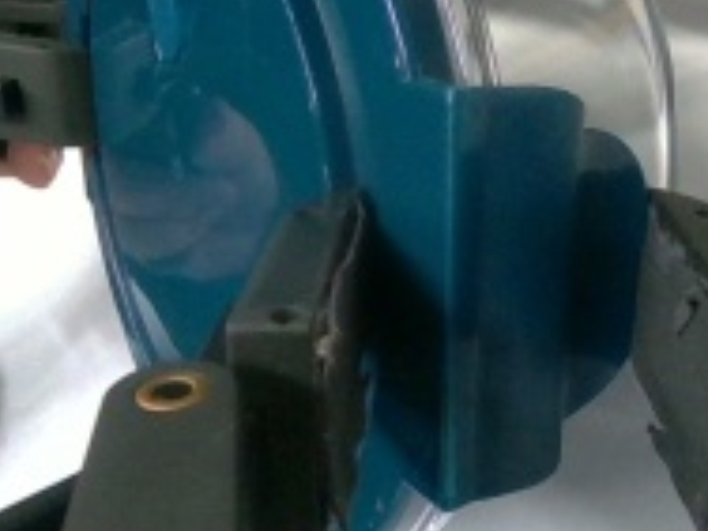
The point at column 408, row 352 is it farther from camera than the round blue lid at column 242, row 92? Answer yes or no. no
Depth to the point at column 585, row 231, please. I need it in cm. about 10.1 cm
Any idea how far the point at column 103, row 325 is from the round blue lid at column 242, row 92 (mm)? about 234 mm
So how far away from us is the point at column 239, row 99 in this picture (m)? about 0.133 m
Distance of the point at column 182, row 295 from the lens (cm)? about 18.7 cm
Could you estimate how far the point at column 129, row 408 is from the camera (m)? about 0.067 m
